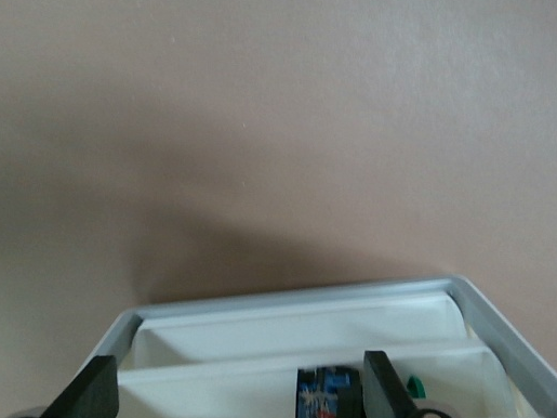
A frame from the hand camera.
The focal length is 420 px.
Q1. What's the camera's distance to the spot at (503,134) (centimetres)?
A1. Looks like 30.6 cm.

Q2. How far apart are the spot at (229,260) and the spot at (200,136) in real space, point to point (centimetres)?
A2. They're about 10.3 cm apart.

Q3. Which is nearest the camera out of the spot at (200,136) and the spot at (91,380)?
A3. The nearer one is the spot at (91,380).

Q4. What depth would a depth sensor at the camera report for the spot at (490,279) (centimetres)?
A4. About 34.0 cm.

Q5. What's the z-distance of the spot at (229,260) from the camera (centimetres)?
A5. Maybe 34.6 cm.

Q6. Camera-to-spot at (254,231) range (centimetres)?
A6. About 33.8 cm.

